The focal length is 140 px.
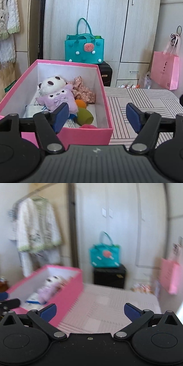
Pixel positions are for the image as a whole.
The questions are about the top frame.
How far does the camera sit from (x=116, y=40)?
1.215 meters

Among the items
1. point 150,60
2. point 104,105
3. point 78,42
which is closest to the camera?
point 104,105

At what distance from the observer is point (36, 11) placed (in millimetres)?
1176

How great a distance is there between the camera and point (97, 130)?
214mm

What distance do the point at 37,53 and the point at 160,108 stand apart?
130.9cm

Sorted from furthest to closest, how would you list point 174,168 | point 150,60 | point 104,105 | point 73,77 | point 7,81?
point 150,60
point 7,81
point 73,77
point 104,105
point 174,168

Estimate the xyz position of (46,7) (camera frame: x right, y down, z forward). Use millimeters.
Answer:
(-364, -658, 970)

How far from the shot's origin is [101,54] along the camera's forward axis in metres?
1.078

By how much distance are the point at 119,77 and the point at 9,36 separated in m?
1.115

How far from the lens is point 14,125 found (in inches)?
3.16

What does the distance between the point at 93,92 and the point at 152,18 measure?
111.8 centimetres

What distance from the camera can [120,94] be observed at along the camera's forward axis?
0.530 m

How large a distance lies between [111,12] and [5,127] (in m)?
1.231

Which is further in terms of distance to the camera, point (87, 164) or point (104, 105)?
point (104, 105)

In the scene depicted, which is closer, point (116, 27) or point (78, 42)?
point (78, 42)

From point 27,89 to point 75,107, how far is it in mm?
160

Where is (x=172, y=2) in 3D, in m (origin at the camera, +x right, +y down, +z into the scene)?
(0.723, -0.763, 0.942)

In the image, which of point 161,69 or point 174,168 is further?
point 161,69

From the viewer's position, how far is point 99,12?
1.066 metres

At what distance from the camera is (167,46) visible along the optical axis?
1027 millimetres

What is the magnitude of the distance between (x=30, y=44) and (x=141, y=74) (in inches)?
45.71

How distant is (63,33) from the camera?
1109mm

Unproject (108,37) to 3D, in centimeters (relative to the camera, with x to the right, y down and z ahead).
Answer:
(14.7, -46.7, 119.1)
